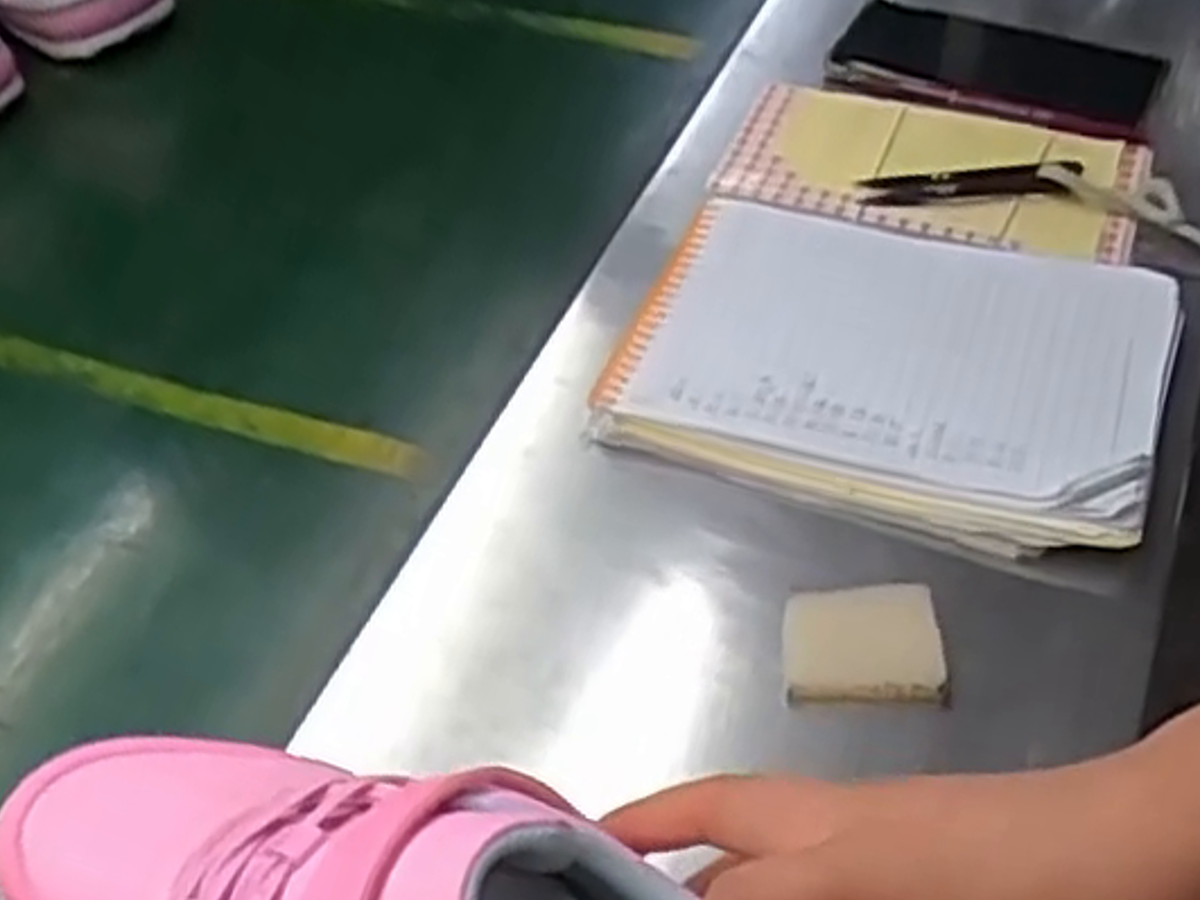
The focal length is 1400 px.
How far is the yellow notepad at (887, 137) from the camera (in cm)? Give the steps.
Endpoints: (723, 155), (1135, 229)
True size ≈ 19.9 cm
Size in pixels = sqrt((1135 - 723)^2 + (229 - 155)^2) = 419 px
Distance from the camera = focal length * true size / size in pixels = 1400 * 19.9 / 419 = 66.5 cm
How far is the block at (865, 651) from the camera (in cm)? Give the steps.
Endpoints: (780, 643), (943, 643)
True size ≈ 5.7 cm
Size in pixels = 943 - 780 = 163 px
Distance from the camera = focal length * true size / size in pixels = 1400 * 5.7 / 163 = 49.0 cm
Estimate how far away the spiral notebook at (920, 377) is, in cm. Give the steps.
Endpoints: (623, 339), (1160, 429)
True size ≈ 22.4 cm
Size in pixels = sqrt((1160 - 623)^2 + (429 - 339)^2) = 544 px
Distance from the camera = focal length * true size / size in pixels = 1400 * 22.4 / 544 = 57.6 cm
